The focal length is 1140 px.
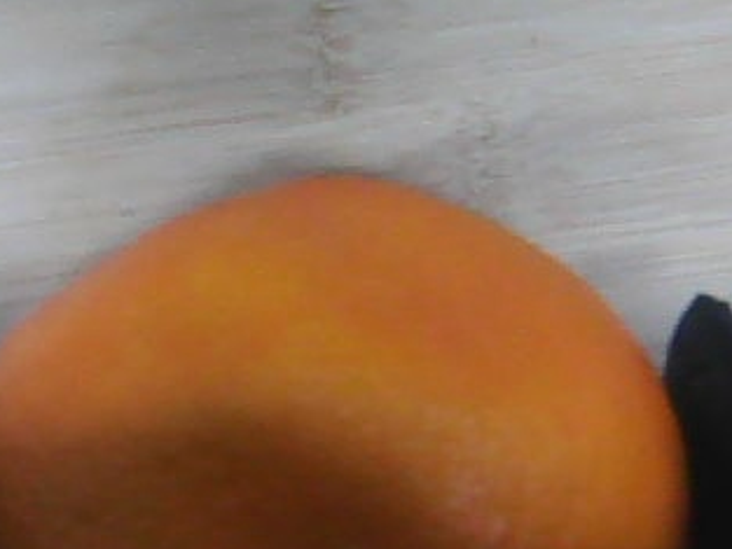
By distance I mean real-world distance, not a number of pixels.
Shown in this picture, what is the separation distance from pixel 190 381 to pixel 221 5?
0.07 m

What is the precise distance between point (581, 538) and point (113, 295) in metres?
0.04

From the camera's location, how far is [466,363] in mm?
95

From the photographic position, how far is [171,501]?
0.09 m

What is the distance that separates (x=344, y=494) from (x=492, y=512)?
0.01 meters

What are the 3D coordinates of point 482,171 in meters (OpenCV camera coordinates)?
(0.016, -0.014, 0.154)

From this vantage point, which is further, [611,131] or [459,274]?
[611,131]

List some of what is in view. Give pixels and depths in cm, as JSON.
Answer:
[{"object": "orange", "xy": [314, 449], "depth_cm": 9.1}]

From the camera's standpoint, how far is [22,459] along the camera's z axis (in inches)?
3.76

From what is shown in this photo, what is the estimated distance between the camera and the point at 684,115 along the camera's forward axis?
15.7cm

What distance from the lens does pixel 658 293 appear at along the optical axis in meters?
0.15

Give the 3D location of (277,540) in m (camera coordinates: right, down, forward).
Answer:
(-0.007, 0.020, 0.090)

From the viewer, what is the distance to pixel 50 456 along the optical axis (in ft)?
0.31

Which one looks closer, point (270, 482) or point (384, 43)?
point (270, 482)

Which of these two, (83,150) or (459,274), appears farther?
(83,150)

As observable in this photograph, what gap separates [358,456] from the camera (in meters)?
0.09

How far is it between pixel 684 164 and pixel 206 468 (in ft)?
0.30

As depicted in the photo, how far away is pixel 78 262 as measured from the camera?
0.15 metres
